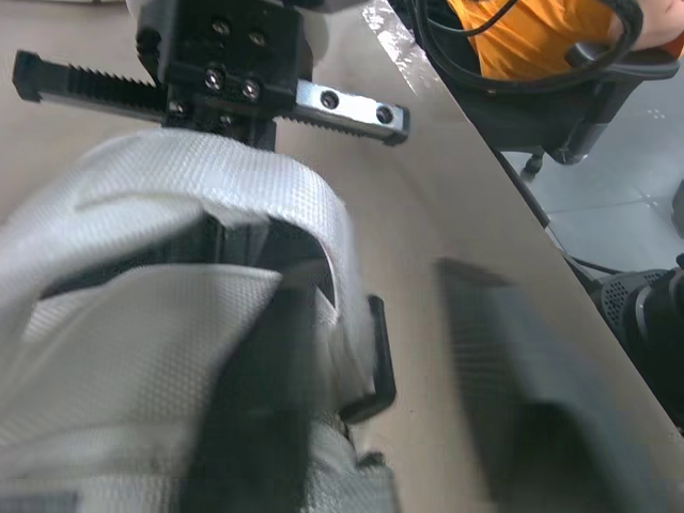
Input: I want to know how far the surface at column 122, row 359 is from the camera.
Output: Approximately 8.5cm.
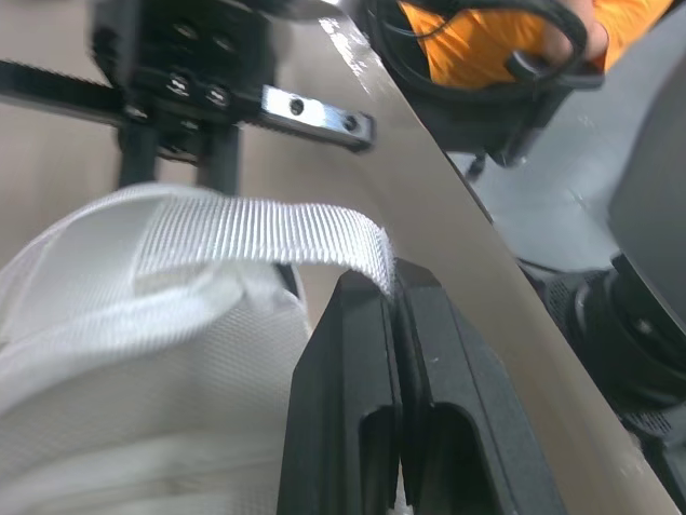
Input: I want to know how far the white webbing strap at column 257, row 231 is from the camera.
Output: Approximately 8.3cm.
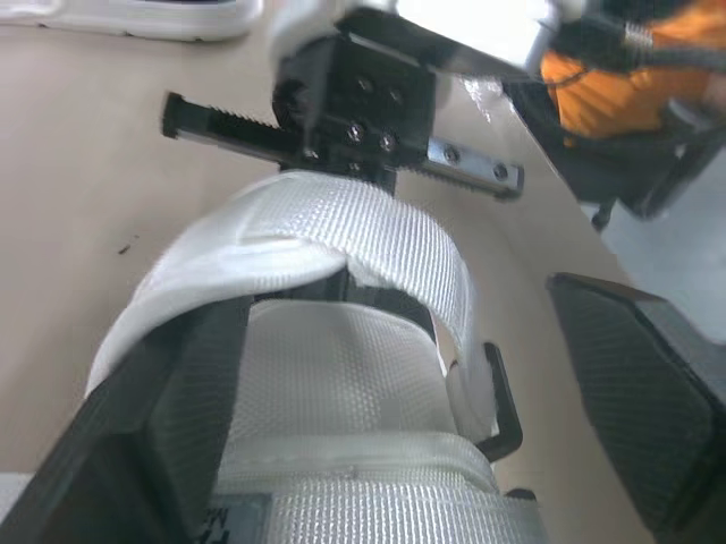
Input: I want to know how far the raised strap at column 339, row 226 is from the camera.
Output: Approximately 9.0cm.
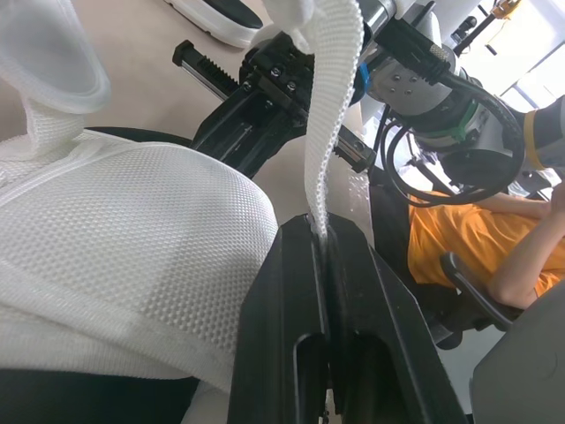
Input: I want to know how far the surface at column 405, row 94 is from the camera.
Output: Approximately 24.6cm.
